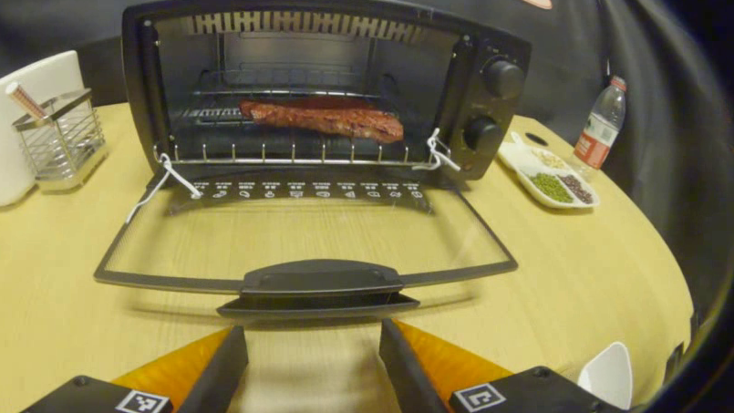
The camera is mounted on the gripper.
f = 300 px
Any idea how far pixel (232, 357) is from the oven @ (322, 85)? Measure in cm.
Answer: 43.1
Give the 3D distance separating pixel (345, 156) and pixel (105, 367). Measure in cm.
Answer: 28.1
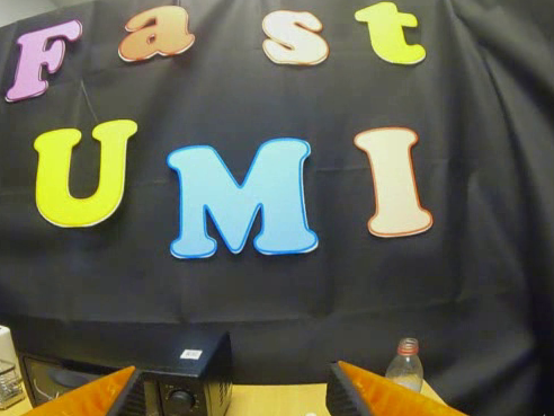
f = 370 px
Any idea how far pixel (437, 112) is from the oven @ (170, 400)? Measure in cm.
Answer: 96.2
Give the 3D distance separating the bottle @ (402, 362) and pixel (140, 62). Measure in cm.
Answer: 104.4
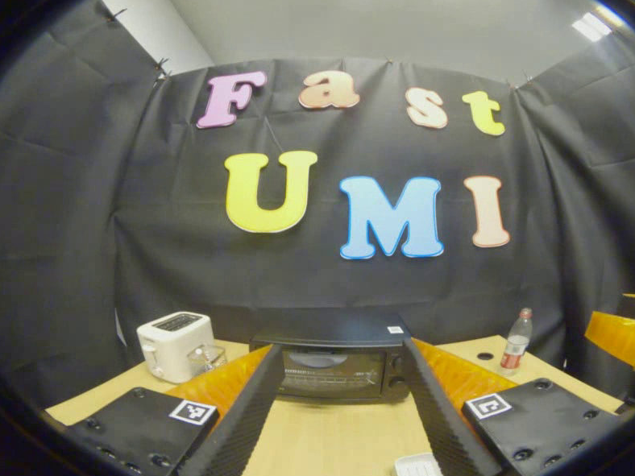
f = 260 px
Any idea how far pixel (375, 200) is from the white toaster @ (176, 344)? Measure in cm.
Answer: 79.8
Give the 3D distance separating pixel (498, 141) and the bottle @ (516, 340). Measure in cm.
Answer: 95.8
